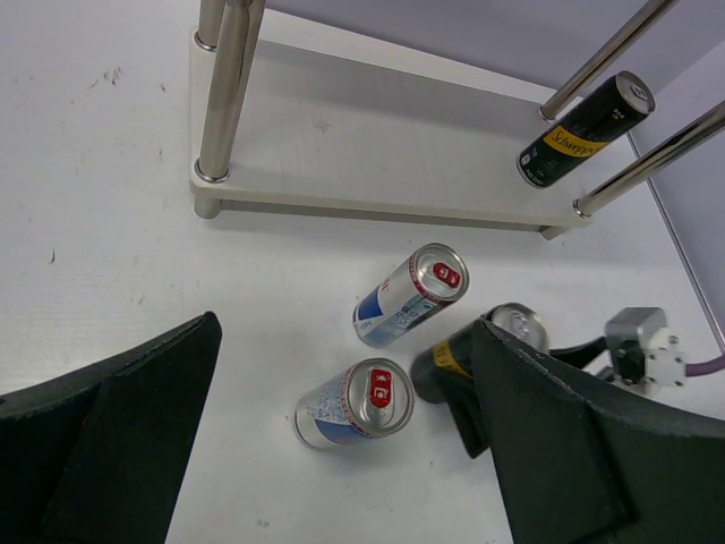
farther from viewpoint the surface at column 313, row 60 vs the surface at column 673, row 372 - the surface at column 313, row 60
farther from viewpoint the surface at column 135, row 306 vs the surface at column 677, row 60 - the surface at column 677, row 60
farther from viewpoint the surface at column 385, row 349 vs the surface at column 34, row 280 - the surface at column 385, row 349
